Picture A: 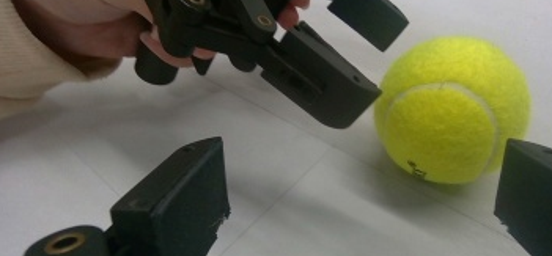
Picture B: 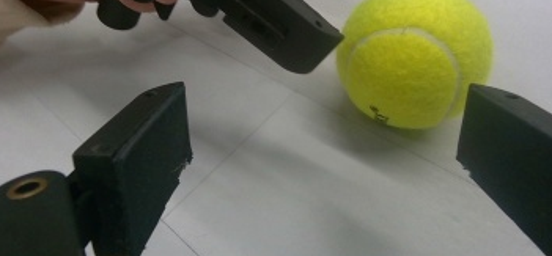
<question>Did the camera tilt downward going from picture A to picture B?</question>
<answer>yes</answer>
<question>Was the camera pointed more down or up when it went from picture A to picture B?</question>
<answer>down</answer>
